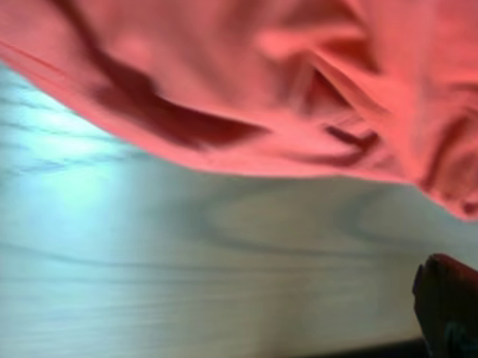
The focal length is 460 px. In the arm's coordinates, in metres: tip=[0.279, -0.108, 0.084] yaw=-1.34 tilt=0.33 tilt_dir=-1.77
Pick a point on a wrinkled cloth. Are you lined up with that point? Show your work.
Wrinkled cloth: pixel (292, 27)
Where the gripper would land: (124, 73)
Error right in the image ≈ 0.067 m
Error up in the image ≈ 0.012 m
Image right, in the arm's axes = (cos(yaw), sin(yaw)) = (cos(-1.34), sin(-1.34)) = (0.229, -0.973)
Image up, in the arm's axes = (-sin(yaw), cos(yaw)) = (0.973, 0.229)
Move = error right * image right + error up * image up = 0.067 * (0.229, -0.973) + 0.012 * (0.973, 0.229) = (0.027, -0.062) m
Target = tip + move = (0.279, -0.108) + (0.027, -0.062) = (0.306, -0.170) m
Length of the move = sqrt(0.027^2 + (-0.062)^2) = 0.068 m
Lined up (within 0.02 m)? 0.068 >= 0.02, so no
